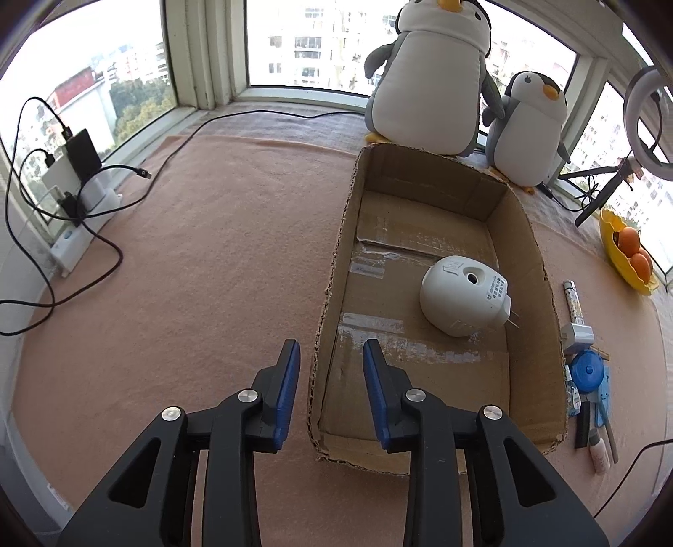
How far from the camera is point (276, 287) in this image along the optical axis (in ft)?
0.676

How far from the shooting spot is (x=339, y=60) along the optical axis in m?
0.362

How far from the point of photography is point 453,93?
255mm

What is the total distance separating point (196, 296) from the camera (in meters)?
0.195

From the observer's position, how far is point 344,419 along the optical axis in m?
0.151

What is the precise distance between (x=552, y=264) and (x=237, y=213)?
1.296 feet

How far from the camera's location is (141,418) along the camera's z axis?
136 mm

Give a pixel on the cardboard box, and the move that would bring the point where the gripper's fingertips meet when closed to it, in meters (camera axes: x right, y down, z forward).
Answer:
(542, 303), offset (0.168, -0.017, 0.025)

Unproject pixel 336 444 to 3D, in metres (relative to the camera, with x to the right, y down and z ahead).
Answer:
(0.003, 0.100, 0.136)

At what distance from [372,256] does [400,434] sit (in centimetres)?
17.1

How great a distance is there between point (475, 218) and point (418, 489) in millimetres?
294

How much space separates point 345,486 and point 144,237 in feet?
0.965

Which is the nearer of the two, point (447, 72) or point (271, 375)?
point (271, 375)

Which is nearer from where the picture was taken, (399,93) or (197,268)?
(197,268)

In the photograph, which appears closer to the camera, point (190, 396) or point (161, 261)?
point (190, 396)

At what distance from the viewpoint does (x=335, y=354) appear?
0.175 metres

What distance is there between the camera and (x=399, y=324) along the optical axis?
7.53 inches

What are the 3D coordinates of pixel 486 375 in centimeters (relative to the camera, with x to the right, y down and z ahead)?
(12.3, 7.6, 17.1)
